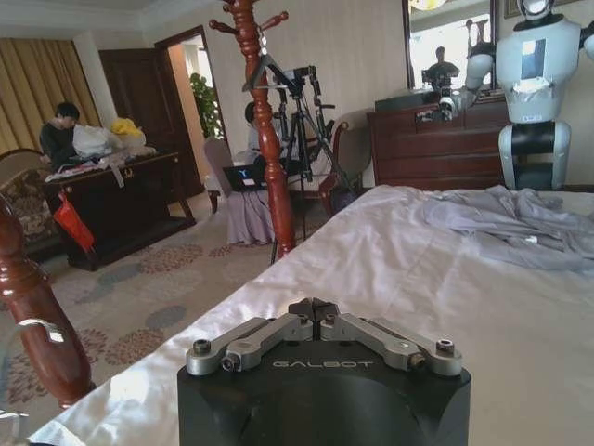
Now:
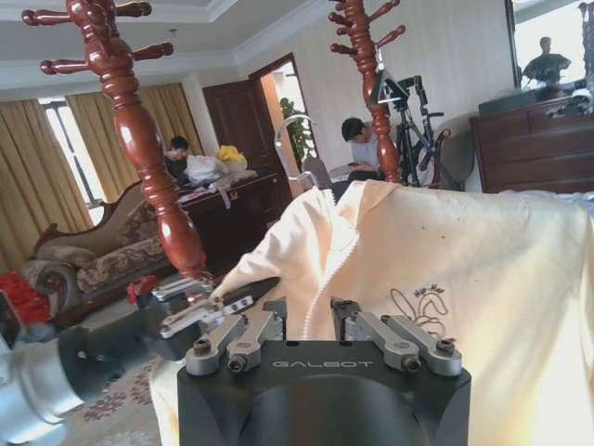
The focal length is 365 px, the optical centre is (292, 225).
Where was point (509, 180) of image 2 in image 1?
[397, 175]
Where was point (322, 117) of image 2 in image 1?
[230, 97]
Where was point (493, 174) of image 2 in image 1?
[384, 168]
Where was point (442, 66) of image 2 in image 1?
[346, 60]
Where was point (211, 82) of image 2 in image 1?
[109, 45]
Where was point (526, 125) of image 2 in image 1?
[414, 125]
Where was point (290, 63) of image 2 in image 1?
[199, 36]
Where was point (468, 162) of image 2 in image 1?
[365, 155]
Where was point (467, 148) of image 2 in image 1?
[364, 141]
